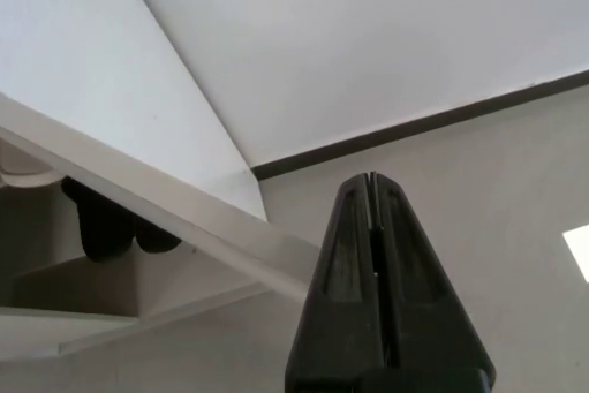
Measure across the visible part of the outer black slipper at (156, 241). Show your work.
Real size ~ 5.7 cm
Endpoints: (135, 230), (170, 249)
Size in the image = sqrt((170 - 135)**2 + (249 - 230)**2) = 40 px
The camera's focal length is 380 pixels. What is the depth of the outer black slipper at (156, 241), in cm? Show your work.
Distance from the camera = focal length * real size / size in the image = 380 * 5.7 / 40 = 54.1 cm
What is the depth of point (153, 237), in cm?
55.4
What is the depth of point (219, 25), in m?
0.551
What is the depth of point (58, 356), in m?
0.890
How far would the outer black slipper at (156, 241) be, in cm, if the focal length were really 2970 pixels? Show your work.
Distance from the camera = focal length * real size / size in the image = 2970 * 5.7 / 40 = 423.2 cm
